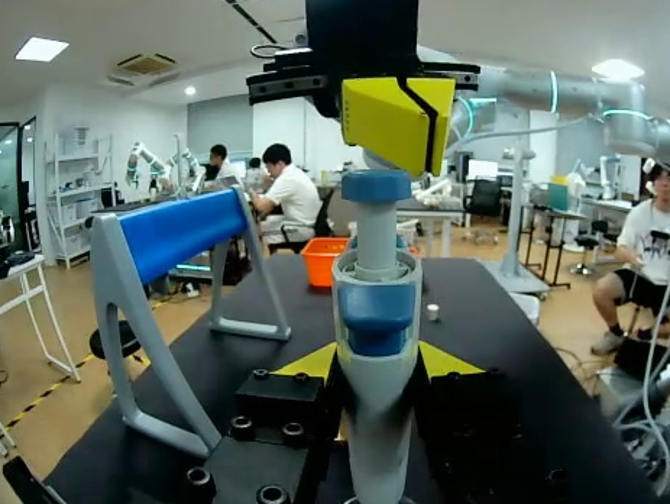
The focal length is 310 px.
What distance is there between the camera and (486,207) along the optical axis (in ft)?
12.390

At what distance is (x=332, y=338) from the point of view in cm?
54.6

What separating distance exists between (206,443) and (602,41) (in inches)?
163.08

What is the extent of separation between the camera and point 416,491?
0.774 ft

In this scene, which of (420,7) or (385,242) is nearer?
(385,242)

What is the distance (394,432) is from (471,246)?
4.184 meters

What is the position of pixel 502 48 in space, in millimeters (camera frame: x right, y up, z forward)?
(2059, 2586, 2836)

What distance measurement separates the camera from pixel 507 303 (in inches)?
24.58

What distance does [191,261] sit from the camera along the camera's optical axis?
2690 mm

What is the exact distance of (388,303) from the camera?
8.4 cm

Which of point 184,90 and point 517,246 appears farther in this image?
point 184,90

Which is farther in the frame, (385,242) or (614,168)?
(614,168)

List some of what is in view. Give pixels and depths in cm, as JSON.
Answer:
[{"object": "plunger", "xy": [376, 183], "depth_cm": 8.2}, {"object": "pipette", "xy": [374, 303], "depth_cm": 8.5}]

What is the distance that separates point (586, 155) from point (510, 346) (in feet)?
22.125

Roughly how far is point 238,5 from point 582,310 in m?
4.078

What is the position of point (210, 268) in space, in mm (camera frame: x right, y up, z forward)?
(-1147, -164, 2666)

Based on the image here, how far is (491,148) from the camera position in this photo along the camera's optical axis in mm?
4993

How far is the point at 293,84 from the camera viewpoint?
0.495ft
